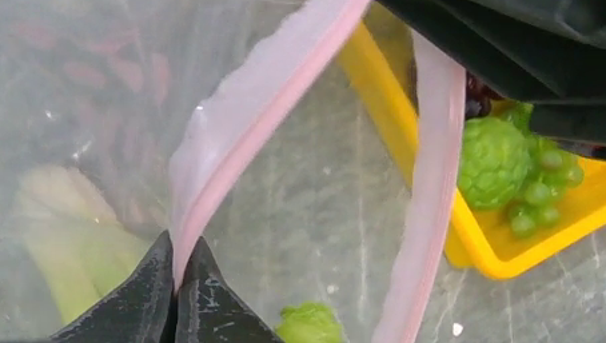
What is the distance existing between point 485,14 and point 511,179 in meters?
0.337

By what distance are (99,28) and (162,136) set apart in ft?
0.361

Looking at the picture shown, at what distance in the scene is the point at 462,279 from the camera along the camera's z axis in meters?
0.492

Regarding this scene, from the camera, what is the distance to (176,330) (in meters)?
0.086

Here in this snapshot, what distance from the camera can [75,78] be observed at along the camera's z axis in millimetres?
427

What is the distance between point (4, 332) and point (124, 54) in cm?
22.2

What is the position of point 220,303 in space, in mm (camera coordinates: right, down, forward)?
(-14, 22, 95)

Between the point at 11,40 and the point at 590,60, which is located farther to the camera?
the point at 11,40

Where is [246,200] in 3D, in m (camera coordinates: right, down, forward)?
(-0.045, 0.023, 0.450)

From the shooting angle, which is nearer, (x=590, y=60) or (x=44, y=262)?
(x=590, y=60)

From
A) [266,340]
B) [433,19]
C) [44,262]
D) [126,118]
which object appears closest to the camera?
[266,340]

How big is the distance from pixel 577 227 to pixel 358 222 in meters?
0.159

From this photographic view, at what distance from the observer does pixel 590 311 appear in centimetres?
52.3

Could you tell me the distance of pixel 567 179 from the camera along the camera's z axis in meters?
0.490

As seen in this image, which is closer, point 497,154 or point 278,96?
point 278,96

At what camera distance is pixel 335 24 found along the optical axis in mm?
127

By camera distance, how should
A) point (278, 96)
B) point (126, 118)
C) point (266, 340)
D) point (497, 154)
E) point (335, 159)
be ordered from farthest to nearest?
point (335, 159) > point (497, 154) > point (126, 118) > point (278, 96) > point (266, 340)

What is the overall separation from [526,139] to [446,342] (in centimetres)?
17.8

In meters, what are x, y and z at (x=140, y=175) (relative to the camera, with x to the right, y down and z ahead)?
(-0.118, 0.003, 0.405)

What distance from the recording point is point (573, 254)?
53.4cm

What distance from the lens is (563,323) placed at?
20.10 inches

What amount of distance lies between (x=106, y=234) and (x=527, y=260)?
30.3cm

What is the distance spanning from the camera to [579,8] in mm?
113
